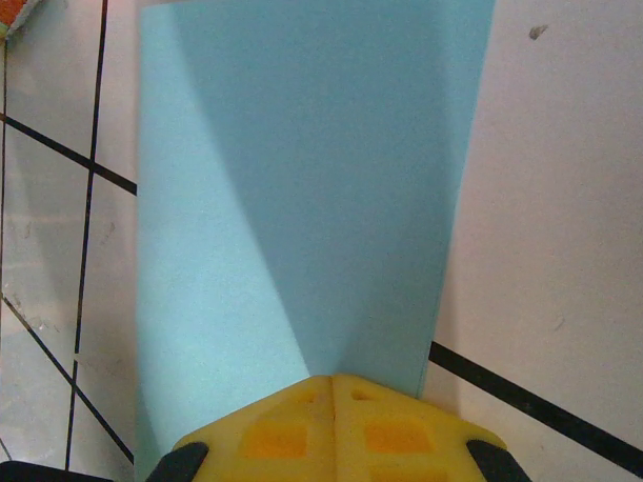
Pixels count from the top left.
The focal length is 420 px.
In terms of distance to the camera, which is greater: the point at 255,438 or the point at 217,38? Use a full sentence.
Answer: When the point at 255,438 and the point at 217,38 are compared by camera distance, the farther is the point at 217,38.
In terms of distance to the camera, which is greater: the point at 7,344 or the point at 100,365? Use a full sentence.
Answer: When the point at 7,344 and the point at 100,365 are compared by camera distance, the farther is the point at 7,344.
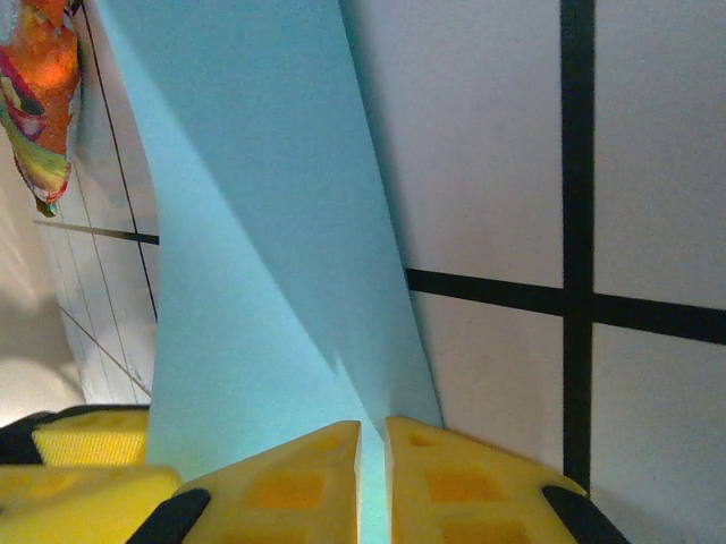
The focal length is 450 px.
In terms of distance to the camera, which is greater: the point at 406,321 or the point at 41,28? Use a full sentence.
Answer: When the point at 406,321 and the point at 41,28 are compared by camera distance, the farther is the point at 41,28.
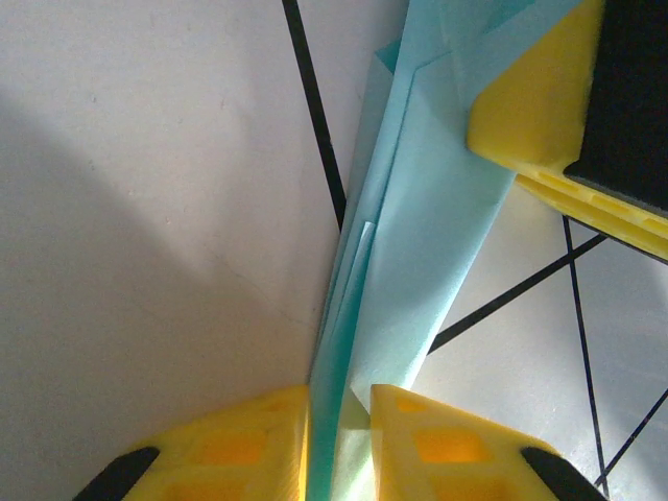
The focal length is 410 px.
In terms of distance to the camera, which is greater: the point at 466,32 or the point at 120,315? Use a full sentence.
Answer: When the point at 466,32 and the point at 120,315 are compared by camera distance, the farther is the point at 466,32.
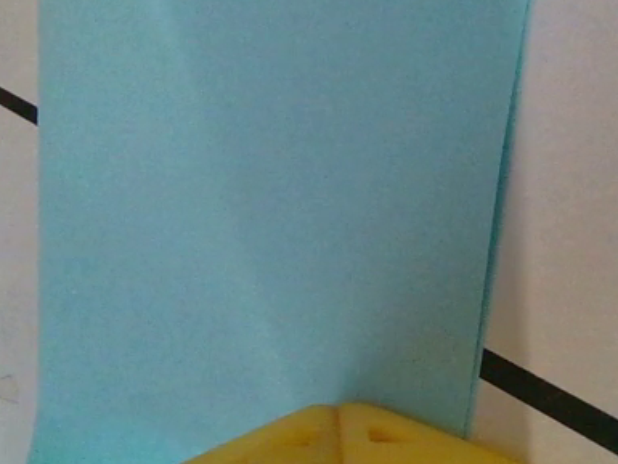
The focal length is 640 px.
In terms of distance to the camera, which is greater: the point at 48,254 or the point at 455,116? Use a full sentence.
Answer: When the point at 48,254 and the point at 455,116 are compared by camera distance, the farther is the point at 48,254.
